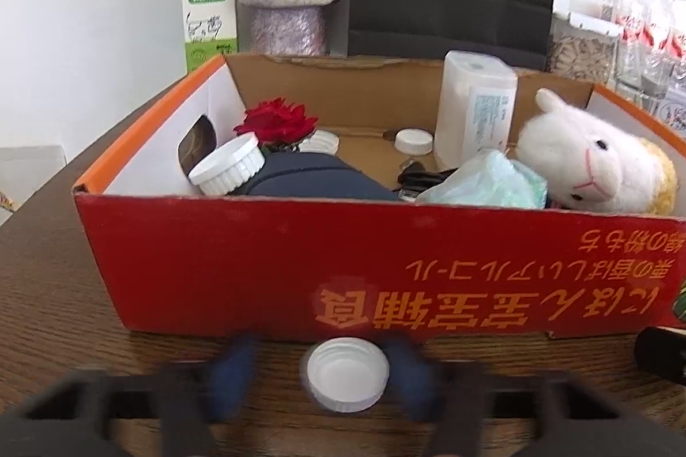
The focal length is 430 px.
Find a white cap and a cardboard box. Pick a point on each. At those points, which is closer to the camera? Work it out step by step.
White cap: pixel (238, 158), depth ≈ 20.9 cm
Cardboard box: pixel (187, 262), depth ≈ 14.7 cm
Depths: 14.7 < 20.9
Closer: cardboard box
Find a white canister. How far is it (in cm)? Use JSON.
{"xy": [478, 85], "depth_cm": 24.1}
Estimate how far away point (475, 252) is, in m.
0.138
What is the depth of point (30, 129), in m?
0.740
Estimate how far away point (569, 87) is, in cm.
31.7
